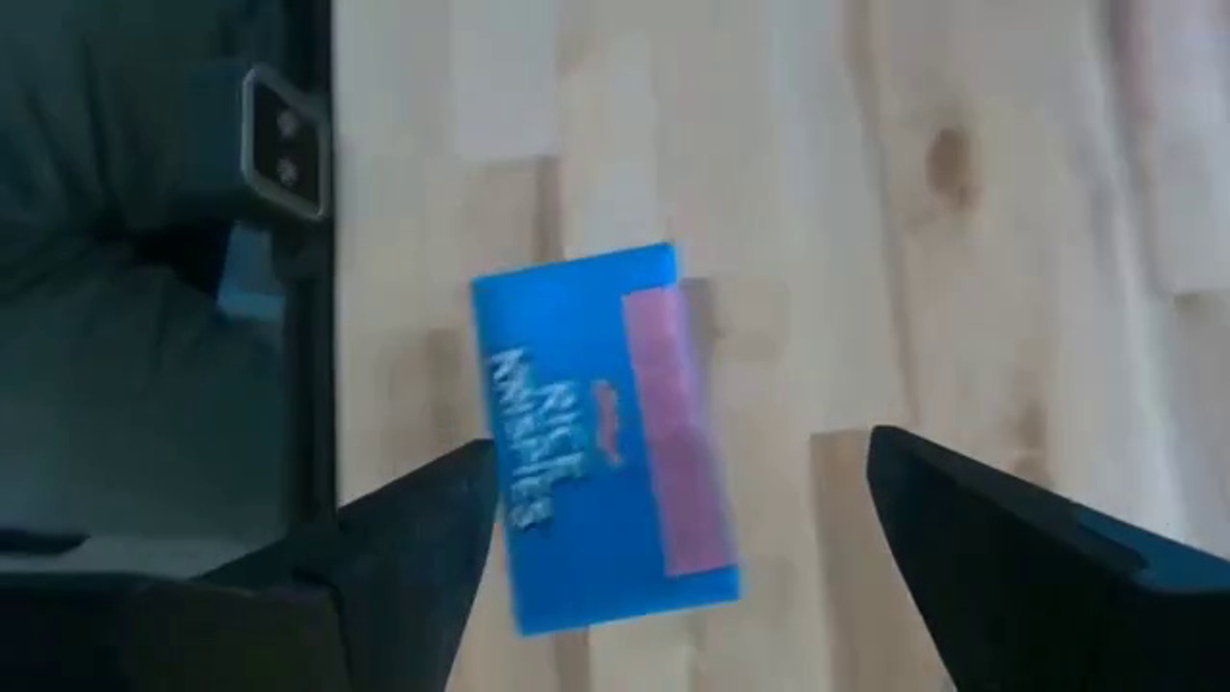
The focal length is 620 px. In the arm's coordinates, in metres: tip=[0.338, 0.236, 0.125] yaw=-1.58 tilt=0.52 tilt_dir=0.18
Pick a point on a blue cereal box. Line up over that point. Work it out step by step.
Blue cereal box: at (606, 433)
Spot straight below the gripper: (685, 451)
Offset right in the picture ≈ -0.015 m
Offset up in the picture ≈ 0.003 m
Picture right, in the arm's axes = (cos(yaw), sin(yaw)) = (cos(-1.58), sin(-1.58)) = (-0.009, -1.000)
Picture up, in the arm's axes = (-sin(yaw), cos(yaw)) = (1.000, -0.009)
Move = offset right * picture right + offset up * picture up = -0.015 * (-0.009, -1.000) + 0.003 * (1.000, -0.009) = (0.003, 0.015) m
Target = tip + move = (0.338, 0.236) + (0.003, 0.015) = (0.341, 0.251) m
Length of the move = sqrt(0.003^2 + 0.015^2) = 0.015 m
Lined up already (within 0.02 m)? 0.015 < 0.02, so yes
